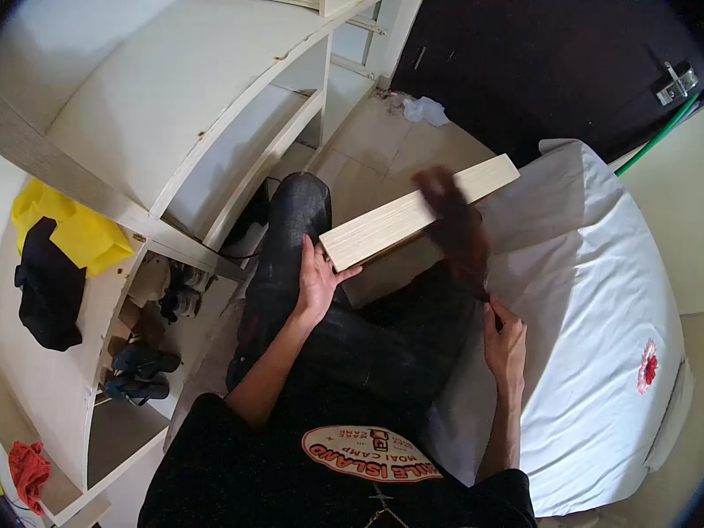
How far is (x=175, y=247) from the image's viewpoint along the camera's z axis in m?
0.364

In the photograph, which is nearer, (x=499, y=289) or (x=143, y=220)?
(x=143, y=220)

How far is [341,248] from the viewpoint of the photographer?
1.359 feet

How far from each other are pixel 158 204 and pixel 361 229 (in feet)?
0.986

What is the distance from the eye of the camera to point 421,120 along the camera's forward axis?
40.71 inches

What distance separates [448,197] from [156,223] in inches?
17.58

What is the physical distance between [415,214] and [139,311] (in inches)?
30.49

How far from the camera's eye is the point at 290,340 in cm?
36.7

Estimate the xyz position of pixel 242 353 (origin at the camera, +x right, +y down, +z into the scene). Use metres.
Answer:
(-0.182, 0.150, 0.411)

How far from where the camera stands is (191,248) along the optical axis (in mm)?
413

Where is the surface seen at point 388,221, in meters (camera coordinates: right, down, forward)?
(0.059, -0.068, 0.430)

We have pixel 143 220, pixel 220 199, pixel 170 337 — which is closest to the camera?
pixel 143 220

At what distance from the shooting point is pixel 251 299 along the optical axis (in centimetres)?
42.9

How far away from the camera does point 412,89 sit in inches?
41.14

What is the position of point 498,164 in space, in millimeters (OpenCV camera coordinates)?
(314, -212, 491)

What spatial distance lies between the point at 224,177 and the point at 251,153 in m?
0.084

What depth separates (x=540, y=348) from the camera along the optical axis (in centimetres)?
38.9

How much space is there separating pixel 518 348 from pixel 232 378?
0.452 meters

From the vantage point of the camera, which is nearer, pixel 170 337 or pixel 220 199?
pixel 220 199

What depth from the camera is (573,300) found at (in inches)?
15.07

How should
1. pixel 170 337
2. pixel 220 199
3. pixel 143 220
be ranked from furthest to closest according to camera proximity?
1. pixel 170 337
2. pixel 220 199
3. pixel 143 220

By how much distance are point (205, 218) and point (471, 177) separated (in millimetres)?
552
